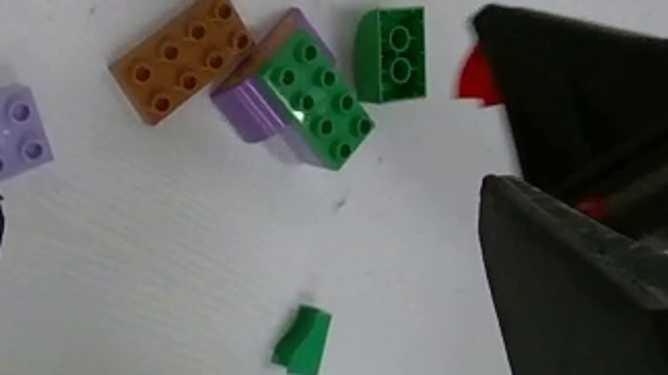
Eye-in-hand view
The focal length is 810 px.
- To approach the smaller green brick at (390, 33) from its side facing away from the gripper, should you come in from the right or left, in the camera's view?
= right
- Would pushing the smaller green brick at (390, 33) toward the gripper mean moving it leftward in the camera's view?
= yes
